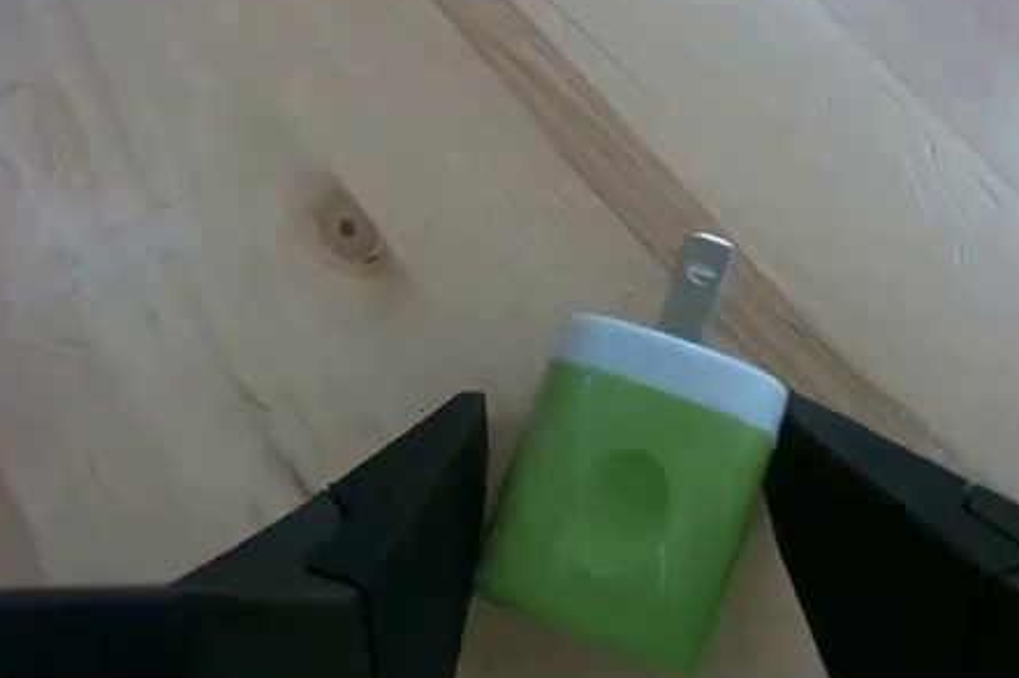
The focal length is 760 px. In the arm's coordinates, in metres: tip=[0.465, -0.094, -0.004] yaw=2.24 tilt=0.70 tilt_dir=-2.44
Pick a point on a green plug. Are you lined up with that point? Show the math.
Green plug: at (651, 429)
Spot straight below the gripper: (644, 433)
Gap right in the picture ≈ -0.001 m
Gap up in the picture ≈ -0.003 m
Picture right, in the arm's axes = (cos(yaw), sin(yaw)) = (cos(2.24), sin(2.24)) = (-0.620, 0.784)
Picture up, in the arm's axes = (-sin(yaw), cos(yaw)) = (-0.784, -0.620)
Move = gap right * picture right + gap up * picture up = -0.001 * (-0.620, 0.784) + (-0.003) * (-0.784, -0.620) = (0.003, 0.001) m
Goal = tip + move = (0.465, -0.094) + (0.003, 0.001) = (0.468, -0.093) m
Length of the move = sqrt(0.003^2 + 0.001^2) = 0.003 m
Lined up (within 0.02 m)? 0.003 < 0.02, so yes
